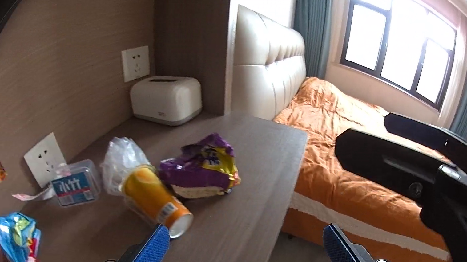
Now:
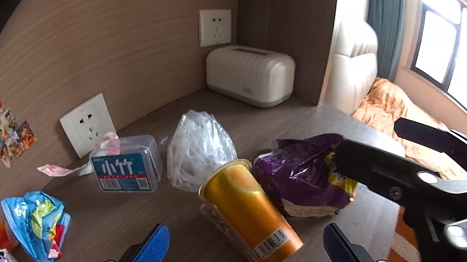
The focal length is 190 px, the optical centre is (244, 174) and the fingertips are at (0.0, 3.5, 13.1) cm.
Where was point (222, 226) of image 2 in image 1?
[139, 212]
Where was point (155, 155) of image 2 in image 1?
[94, 173]
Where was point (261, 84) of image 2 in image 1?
[170, 106]
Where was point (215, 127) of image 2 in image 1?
[131, 146]
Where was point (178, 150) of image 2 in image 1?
[109, 167]
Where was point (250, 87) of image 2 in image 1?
[163, 111]
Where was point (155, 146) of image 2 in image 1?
[93, 167]
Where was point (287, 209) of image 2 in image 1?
[178, 192]
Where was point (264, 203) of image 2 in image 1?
[160, 189]
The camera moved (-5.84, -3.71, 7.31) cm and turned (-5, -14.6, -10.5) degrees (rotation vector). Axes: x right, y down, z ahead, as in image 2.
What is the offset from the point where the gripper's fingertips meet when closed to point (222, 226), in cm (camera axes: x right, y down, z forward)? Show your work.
Match in image 1: (139, 212)
Lens distortion: large, but it has little effect on this depth
With the camera's turn undone = (139, 212) rotated by (5, 14.6, 10.5) degrees = (193, 179)
Disparity in y = 179 − 226 = -47 px
Pixels from centre = 179 − 174 = 5 px
Depth = (focal length × move down − pixels from centre × move ahead) ÷ disparity = (190 × (-3.71) − 5 × 7.31) ÷ (-47) = (-704.9 − 36.55) ÷ (-47) = -741.45 ÷ (-47) = 15.8 cm
Right of the camera ≈ -1.8 cm
Down from the camera ≈ 4.5 cm
From the fingertips = (right, down, depth) − fingertips = (-1.8, 4.5, 15.8) − (0.0, 3.5, 13.1) = (-1.8, 1.0, 2.7) cm
Between the fingers? no
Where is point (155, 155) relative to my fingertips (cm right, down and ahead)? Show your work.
Match in image 1: (94, 173)
Lens distortion: too large to triangulate
Estimated depth ≈ 19.1 cm
Right of the camera ≈ -9.7 cm
Down from the camera ≈ -2.1 cm
From the fingertips = (right, down, depth) − fingertips = (-9.7, -2.1, 19.1) − (0.0, 3.5, 13.1) = (-9.7, -5.6, 6.0) cm
Between the fingers? no
